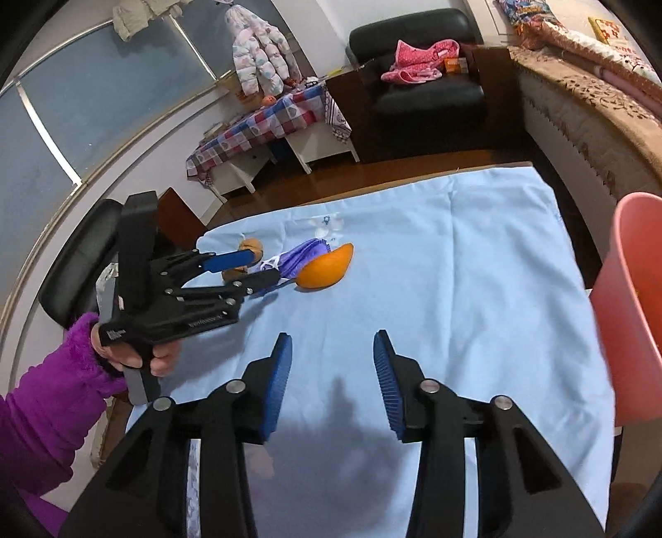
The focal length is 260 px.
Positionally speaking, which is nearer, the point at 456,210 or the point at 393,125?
the point at 456,210

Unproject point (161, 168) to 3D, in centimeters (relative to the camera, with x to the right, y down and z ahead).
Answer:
(-129.5, -79.0, 149.2)

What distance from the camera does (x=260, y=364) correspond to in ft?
0.311

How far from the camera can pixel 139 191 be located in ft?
4.459

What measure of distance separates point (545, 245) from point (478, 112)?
1.109 m

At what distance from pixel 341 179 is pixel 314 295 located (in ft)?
4.136

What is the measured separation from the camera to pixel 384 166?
1290 millimetres

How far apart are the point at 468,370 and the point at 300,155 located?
1618 millimetres

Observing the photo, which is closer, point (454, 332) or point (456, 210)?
point (454, 332)

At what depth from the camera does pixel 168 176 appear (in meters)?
1.558

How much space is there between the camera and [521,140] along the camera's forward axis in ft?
2.847

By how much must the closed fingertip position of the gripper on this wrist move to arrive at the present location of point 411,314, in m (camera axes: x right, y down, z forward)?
(0.064, -0.002, 0.073)

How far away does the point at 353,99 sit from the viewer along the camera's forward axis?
1.040m

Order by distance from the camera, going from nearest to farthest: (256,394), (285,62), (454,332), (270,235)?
(256,394)
(454,332)
(270,235)
(285,62)

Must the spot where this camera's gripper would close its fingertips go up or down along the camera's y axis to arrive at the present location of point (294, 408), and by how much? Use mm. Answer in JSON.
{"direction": "down", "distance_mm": 77}

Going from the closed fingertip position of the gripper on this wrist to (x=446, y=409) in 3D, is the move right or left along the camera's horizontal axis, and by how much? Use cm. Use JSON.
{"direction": "right", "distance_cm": 3.4}

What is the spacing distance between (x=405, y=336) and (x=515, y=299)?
0.097 metres

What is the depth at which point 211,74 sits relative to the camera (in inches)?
65.42

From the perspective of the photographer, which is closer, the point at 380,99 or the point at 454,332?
the point at 454,332

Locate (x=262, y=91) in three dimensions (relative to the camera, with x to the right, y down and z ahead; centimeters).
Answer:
(-46.0, -119.0, 131.4)

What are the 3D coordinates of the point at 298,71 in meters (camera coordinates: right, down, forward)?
(-0.226, -1.347, 1.305)

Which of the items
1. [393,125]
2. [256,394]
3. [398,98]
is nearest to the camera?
[256,394]

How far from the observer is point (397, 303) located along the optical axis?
8.40 inches

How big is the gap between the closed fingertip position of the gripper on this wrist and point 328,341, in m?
0.094

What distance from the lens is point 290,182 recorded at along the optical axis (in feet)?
5.471

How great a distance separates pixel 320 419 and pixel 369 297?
0.377 ft

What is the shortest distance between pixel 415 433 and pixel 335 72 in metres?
1.682
